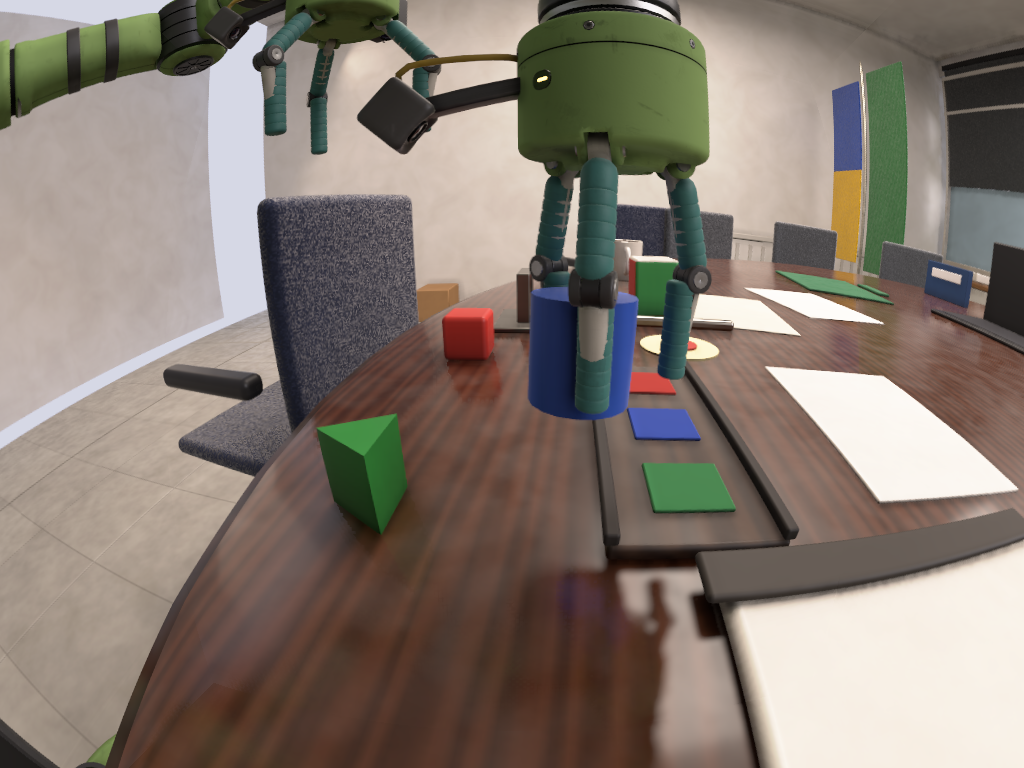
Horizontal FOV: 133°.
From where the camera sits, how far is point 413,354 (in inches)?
19.89

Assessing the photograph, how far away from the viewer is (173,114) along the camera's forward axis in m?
3.048

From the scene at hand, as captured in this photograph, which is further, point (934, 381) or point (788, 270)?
point (788, 270)

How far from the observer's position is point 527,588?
7.33 inches

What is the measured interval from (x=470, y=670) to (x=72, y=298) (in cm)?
436.5

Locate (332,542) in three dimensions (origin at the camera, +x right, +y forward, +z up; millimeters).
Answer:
(-95, 211, -84)

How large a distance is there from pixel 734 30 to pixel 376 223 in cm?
411.4

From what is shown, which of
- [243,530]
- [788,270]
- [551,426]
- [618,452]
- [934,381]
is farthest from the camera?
[788,270]

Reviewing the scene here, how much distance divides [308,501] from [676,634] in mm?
215

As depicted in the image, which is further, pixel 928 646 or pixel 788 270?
pixel 788 270

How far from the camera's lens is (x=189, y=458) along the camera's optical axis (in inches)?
63.42

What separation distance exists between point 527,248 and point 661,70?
12.374 feet

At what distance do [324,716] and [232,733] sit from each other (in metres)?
0.039

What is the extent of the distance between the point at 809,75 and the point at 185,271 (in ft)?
21.538

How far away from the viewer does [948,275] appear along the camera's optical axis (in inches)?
47.23

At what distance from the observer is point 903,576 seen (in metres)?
0.142

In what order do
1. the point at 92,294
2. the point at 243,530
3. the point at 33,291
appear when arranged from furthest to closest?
1. the point at 92,294
2. the point at 33,291
3. the point at 243,530

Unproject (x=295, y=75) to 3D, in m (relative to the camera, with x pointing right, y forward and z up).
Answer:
(-2.146, 3.265, 3.058)

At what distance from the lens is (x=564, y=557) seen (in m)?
0.205

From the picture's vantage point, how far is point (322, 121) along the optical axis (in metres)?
0.287

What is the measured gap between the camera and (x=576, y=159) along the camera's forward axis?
160mm

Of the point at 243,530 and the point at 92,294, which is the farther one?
the point at 92,294

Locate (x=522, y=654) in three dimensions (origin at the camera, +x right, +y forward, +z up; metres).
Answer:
(0.004, 0.152, -0.107)
